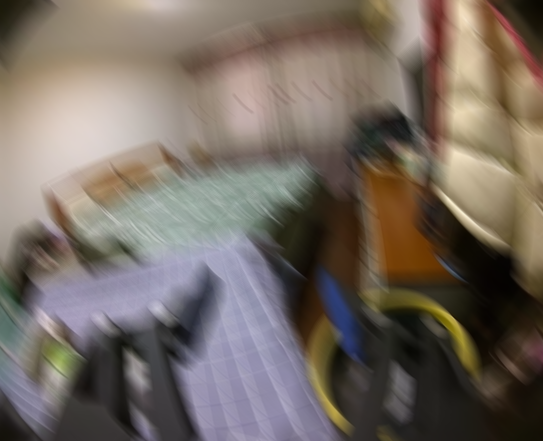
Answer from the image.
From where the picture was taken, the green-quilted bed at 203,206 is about 4.0 ft away.
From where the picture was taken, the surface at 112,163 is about 6.5 ft away.
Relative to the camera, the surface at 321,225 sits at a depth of 6.9 ft.
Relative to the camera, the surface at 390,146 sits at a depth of 5.2 ft.
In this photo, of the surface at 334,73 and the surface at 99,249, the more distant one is the surface at 334,73.
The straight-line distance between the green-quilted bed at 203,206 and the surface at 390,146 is 5.4 ft.
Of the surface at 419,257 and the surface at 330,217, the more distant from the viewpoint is the surface at 330,217.
